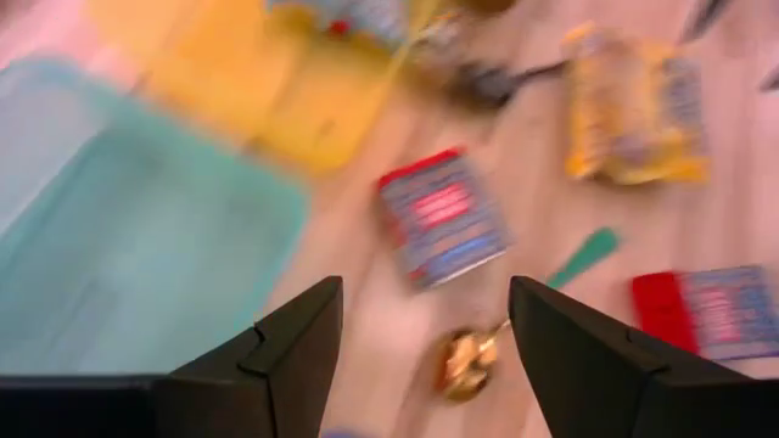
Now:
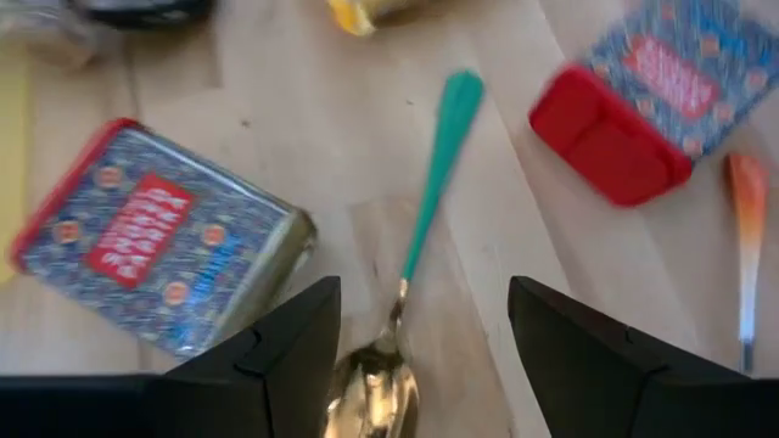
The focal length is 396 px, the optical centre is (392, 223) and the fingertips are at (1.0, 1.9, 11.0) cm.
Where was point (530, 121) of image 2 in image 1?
[633, 280]
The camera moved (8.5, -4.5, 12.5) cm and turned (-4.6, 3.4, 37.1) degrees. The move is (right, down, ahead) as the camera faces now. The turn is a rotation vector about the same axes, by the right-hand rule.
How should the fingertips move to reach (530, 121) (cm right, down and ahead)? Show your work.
Match in image 1: (633, 280)
Lens distortion: small
Without the rotation = (633, 280) rotated by (4.6, -3.4, -37.1) degrees = (581, 104)
Shift in x = 581 − 530 = 51 px
Pixels from centre = 581 − 392 = 189 px
Depth = (focal length × move right − pixels from centre × move ahead) / shift = (396 × 8.5 − 189 × 12.5) / 51 = (3366 − 2362.5) / 51 = 1003.5 / 51 = 19.7 cm
Right of the camera = (x − centre x) × depth / focal length = (530 − 392) × 19.7 / 396 = 6.9 cm
Down from the camera = (y − centre y) × depth / focal length = (121 − 223) × 19.7 / 396 = -5.1 cm
From the fingertips = (right, down, depth) − fingertips = (6.9, -5.1, 19.7) − (1.0, 1.9, 11.0) = (5.9, -7.0, 8.7) cm
Between the fingers? no
